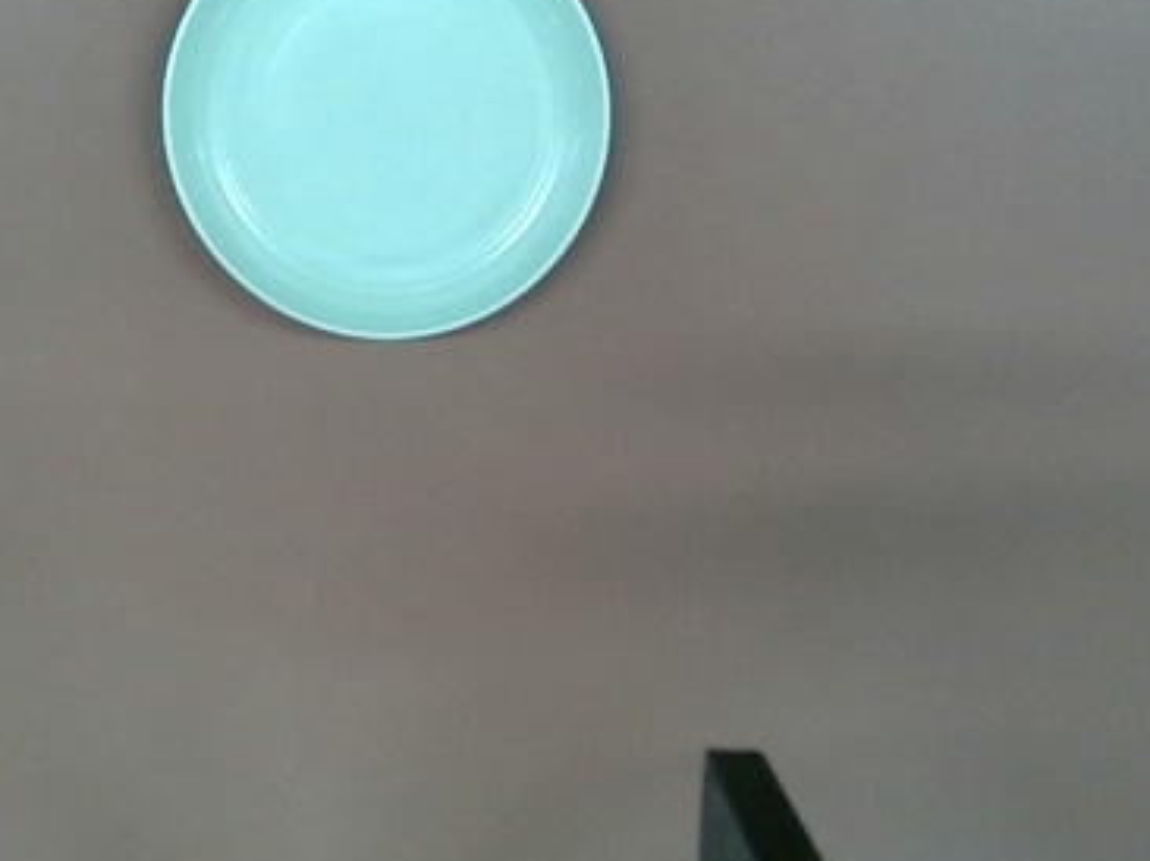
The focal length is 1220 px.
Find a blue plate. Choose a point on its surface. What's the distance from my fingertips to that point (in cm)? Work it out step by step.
Where the fingertips would meet: at (355, 777), depth: about 16.4 cm
Blue plate: at (388, 80), depth: about 55.4 cm
Ahead = object depth - fingertip depth = 55.4 - 16.4 = 39.0 cm
Right of the fingertips: about -1.1 cm
Down from the fingertips: about -17.6 cm
Total distance = sqrt(ahead^2 + right^2 + down^2) = sqrt(39.0^2 + (-1.1)^2 + (-17.6)^2) = 42.8 cm
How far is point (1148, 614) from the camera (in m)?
0.632
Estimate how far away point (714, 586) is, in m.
0.620
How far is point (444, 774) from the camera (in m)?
0.639
